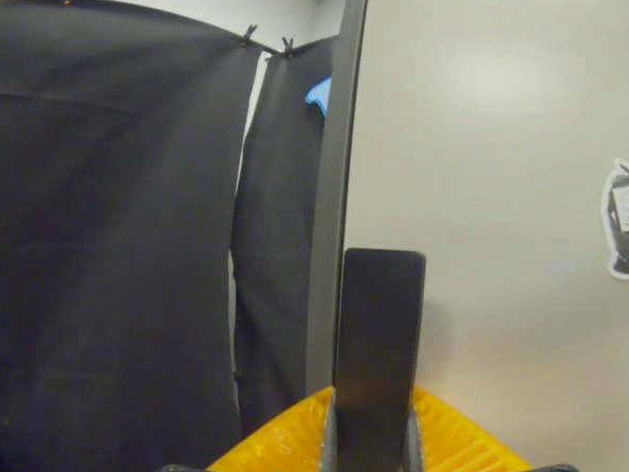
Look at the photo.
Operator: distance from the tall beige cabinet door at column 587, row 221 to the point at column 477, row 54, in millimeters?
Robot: 107 mm
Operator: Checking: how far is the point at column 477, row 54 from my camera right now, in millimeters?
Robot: 133 mm
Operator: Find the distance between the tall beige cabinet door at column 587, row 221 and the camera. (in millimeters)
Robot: 101 mm
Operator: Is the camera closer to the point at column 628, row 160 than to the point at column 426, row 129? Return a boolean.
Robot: true
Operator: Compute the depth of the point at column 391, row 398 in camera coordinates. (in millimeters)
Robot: 108 mm
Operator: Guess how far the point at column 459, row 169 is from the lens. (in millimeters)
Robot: 136 mm
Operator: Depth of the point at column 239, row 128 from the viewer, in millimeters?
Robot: 1032 mm
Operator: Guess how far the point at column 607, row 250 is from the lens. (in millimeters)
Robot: 95 mm
